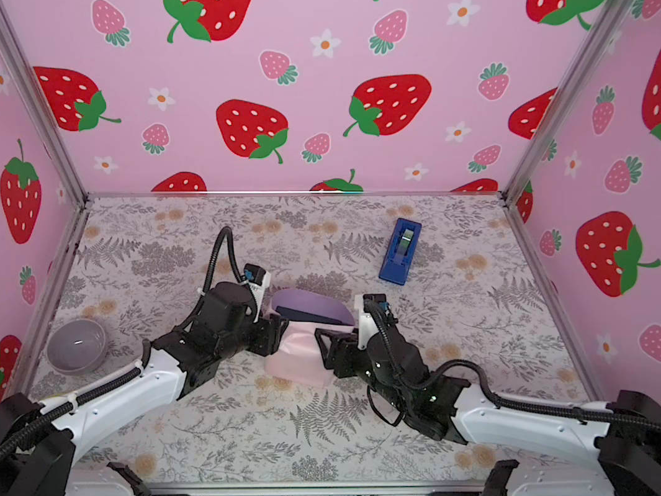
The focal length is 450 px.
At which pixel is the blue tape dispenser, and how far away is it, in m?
(400, 252), 1.045 m
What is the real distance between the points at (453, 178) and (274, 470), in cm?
88.1
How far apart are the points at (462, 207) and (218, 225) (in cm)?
65.9
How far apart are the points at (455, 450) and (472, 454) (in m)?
0.03
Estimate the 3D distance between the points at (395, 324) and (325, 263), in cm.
38.0
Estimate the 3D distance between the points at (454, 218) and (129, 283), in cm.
83.9
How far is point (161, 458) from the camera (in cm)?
82.1
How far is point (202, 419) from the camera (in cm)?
86.3
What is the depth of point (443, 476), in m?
0.80
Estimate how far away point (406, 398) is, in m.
0.67
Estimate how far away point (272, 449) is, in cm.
83.1
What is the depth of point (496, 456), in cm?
81.9
